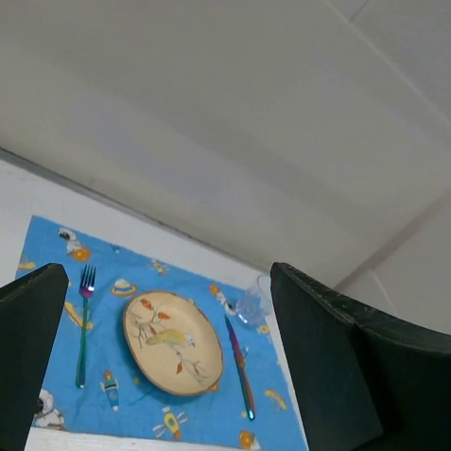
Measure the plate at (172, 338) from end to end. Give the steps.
True size ≈ 19.3 cm
Endpoints: (148, 292), (199, 393)
Size in the image = √((199 - 148)² + (393 - 292)²) = 113 px
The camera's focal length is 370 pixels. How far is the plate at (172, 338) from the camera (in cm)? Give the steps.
Distance = focal length × true size / size in the image = 370 × 19.3 / 113 = 63.2 cm
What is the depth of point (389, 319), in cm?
8.7
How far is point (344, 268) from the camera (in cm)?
109.4
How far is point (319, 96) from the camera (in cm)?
74.9
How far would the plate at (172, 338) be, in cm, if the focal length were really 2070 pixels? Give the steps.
Distance = focal length × true size / size in the image = 2070 × 19.3 / 113 = 353.5 cm
